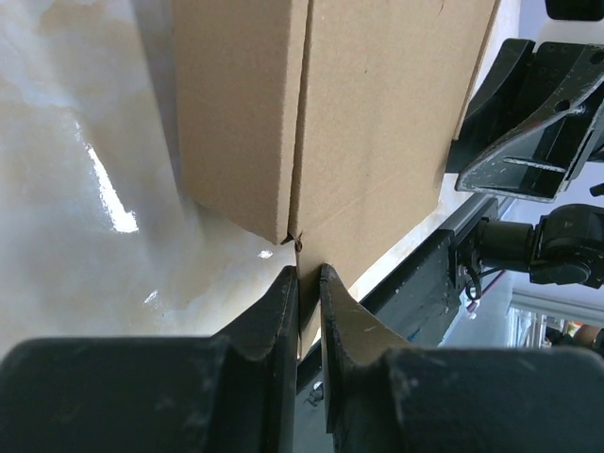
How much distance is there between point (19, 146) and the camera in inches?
4.07

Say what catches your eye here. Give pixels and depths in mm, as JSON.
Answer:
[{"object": "box", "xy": [377, 123], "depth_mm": 142}]

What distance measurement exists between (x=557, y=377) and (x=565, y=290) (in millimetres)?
839

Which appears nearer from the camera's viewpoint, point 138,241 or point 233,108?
point 233,108

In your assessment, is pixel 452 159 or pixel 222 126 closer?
pixel 222 126

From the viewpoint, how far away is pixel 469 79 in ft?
0.739

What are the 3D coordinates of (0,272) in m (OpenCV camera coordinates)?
(-0.087, 0.013, 0.104)

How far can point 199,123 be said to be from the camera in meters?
0.117

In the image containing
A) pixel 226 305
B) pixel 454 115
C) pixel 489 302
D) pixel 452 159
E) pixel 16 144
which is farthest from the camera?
pixel 489 302

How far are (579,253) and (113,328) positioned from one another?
0.441 m

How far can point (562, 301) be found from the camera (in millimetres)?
719

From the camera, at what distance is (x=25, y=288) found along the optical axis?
10.9cm

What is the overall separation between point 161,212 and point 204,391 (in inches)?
4.61

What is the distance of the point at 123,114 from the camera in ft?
0.409

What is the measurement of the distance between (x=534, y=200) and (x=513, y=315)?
68.7 cm

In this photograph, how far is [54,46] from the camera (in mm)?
107

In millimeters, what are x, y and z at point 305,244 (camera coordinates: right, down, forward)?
(-1, 6, 126)

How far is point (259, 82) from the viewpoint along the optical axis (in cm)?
9.8
